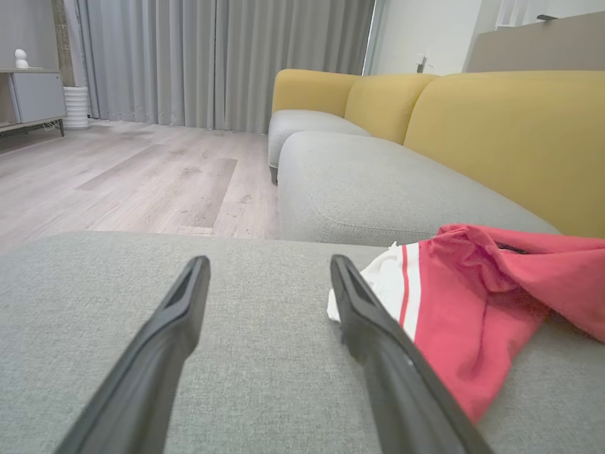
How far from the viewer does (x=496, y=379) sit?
198 millimetres

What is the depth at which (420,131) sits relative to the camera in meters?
1.466

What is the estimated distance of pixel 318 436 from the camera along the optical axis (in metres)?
0.166

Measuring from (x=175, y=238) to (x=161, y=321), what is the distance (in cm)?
33.1

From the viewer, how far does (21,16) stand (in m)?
2.108

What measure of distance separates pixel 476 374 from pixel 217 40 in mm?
3665

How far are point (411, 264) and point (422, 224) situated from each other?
36.6cm

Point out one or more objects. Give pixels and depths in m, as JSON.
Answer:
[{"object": "garment", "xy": [482, 296], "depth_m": 0.275}]

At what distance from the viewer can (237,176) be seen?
188.1 cm

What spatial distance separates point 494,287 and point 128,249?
14.42 inches

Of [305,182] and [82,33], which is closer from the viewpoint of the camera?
[305,182]

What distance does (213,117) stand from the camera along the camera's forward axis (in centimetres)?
339.8

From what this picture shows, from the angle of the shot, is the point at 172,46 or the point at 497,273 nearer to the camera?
the point at 497,273

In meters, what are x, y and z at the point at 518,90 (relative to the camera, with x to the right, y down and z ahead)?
(0.619, -0.393, 0.949)

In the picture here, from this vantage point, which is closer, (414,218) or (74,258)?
(74,258)

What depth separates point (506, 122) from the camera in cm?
95.9

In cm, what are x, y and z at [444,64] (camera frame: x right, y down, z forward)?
(81.0, -93.5, 187.3)

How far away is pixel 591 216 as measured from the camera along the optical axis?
68.4 centimetres
